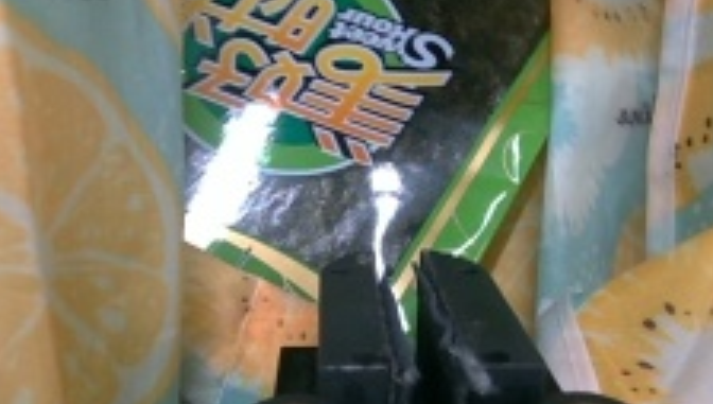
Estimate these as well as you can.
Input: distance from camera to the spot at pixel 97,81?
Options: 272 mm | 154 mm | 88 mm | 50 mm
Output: 88 mm
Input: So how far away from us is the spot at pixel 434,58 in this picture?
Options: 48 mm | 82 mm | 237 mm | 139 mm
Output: 139 mm
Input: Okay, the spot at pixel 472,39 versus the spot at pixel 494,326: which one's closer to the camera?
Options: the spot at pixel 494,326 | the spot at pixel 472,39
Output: the spot at pixel 494,326
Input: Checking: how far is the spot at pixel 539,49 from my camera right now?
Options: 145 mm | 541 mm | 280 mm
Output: 145 mm
